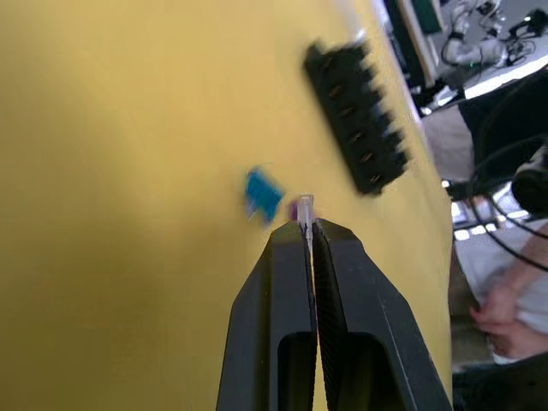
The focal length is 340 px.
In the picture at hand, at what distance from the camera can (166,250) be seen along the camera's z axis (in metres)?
0.093

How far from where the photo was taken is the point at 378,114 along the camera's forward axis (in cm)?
21.7

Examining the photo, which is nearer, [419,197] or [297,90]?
[297,90]

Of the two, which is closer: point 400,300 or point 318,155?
point 400,300

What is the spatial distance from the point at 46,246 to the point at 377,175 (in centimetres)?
20.2

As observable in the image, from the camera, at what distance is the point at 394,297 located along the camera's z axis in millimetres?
66

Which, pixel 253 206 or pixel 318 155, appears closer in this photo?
pixel 253 206

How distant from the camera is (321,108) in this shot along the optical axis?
226 mm

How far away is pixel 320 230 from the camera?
0.087 m

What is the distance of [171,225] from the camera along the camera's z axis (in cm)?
9.7

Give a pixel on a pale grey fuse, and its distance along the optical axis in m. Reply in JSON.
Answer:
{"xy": [306, 205], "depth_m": 0.111}

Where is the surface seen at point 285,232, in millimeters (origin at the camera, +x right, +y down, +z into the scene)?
(3, 8, 87)

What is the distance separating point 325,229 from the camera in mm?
87

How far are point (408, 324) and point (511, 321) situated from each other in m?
1.035

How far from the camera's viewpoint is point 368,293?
6.5 cm

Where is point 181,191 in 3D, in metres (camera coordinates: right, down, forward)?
(-0.028, -0.003, 0.104)

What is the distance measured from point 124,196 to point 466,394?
0.413 meters

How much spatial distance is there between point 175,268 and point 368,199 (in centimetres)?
18.8
